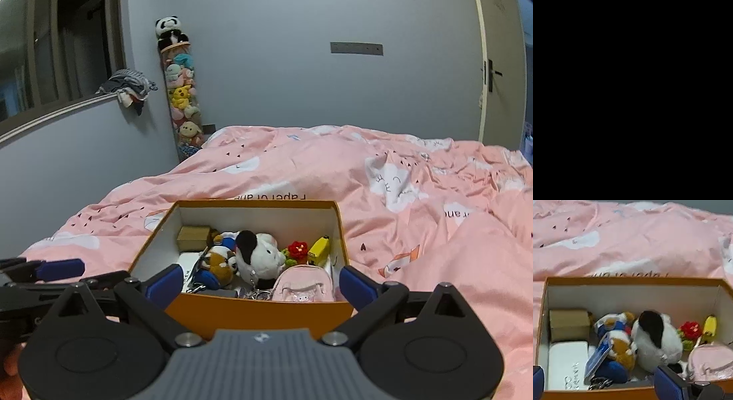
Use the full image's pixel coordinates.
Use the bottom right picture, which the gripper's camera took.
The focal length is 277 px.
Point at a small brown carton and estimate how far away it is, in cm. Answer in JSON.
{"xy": [568, 323], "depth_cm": 40.8}
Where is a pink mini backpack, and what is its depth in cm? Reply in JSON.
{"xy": [716, 363], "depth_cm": 35.3}
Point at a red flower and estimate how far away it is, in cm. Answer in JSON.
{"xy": [690, 330], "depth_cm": 42.2}
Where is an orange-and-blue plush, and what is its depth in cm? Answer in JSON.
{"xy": [616, 350], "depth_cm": 35.4}
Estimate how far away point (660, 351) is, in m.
0.365
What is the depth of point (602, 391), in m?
0.240
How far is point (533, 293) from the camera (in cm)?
52.3
